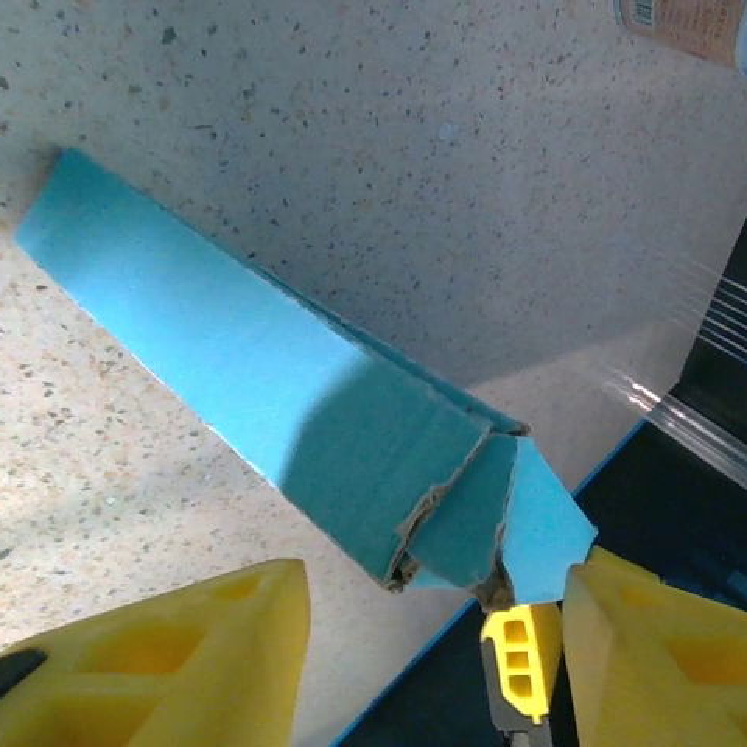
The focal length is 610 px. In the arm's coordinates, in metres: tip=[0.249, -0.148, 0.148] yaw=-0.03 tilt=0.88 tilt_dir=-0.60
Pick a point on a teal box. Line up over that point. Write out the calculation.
Teal box: at (425, 483)
Going straight down, the gripper lands at: (54, 211)
Error right in the picture: about 0.008 m
Error up in the picture: about 0.015 m, after correcting for the viewing angle (in raw pixels, the point is below the landing spot)
Picture right, in the arm's axes = (cos(yaw), sin(yaw)) = (cos(-0.03), sin(-0.03)) = (1.000, -0.030)
Picture up, in the arm's axes = (-sin(yaw), cos(yaw)) = (0.030, 1.000)
Move = error right * picture right + error up * picture up = 0.008 * (1.000, -0.030) + 0.015 * (0.030, 1.000) = (0.008, 0.015) m
New position = tip + move = (0.249, -0.148) + (0.008, 0.015) = (0.257, -0.133) m
Length of the move = sqrt(0.008^2 + 0.015^2) = 0.017 m
Lined up before the move (within 0.02 m)? 0.017 < 0.02, so yes
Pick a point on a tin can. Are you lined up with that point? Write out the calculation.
Tin can: at (744, 35)
Going straight down, the gripper lands at: (54, 211)
Error right in the picture: about 0.248 m
Error up in the picture: about -0.012 m, after correcting for the viewing angle (in raw pixels, the point is above the landing spot)
Picture right, in the arm's axes = (cos(yaw), sin(yaw)) = (cos(-0.03), sin(-0.03)) = (1.000, -0.030)
Picture up, in the arm's axes = (-sin(yaw), cos(yaw)) = (0.030, 1.000)
Move = error right * picture right + error up * picture up = 0.248 * (1.000, -0.030) + (-0.012) * (0.030, 1.000) = (0.248, -0.019) m
New position = tip + move = (0.249, -0.148) + (0.248, -0.019) = (0.497, -0.167) m
Length of the move = sqrt(0.248^2 + (-0.019)^2) = 0.249 m
Lined up (within 0.02 m)? 0.249 >= 0.02, so no
